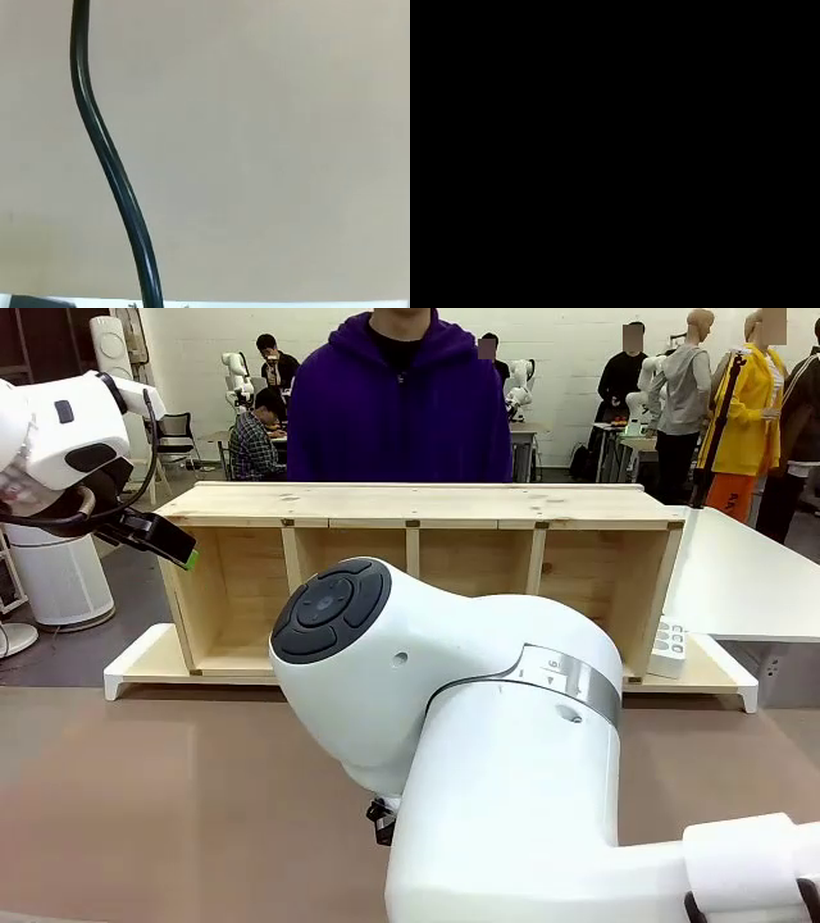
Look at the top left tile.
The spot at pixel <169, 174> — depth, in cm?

roughly 29.0 centimeters

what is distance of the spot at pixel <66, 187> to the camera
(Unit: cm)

roughly 26.5 centimeters

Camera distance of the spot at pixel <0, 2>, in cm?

roughly 25.8 centimeters

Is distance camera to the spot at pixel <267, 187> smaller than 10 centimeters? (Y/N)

N

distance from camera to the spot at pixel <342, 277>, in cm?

roughly 33.7 centimeters

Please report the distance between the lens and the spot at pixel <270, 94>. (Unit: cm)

roughly 32.3 centimeters

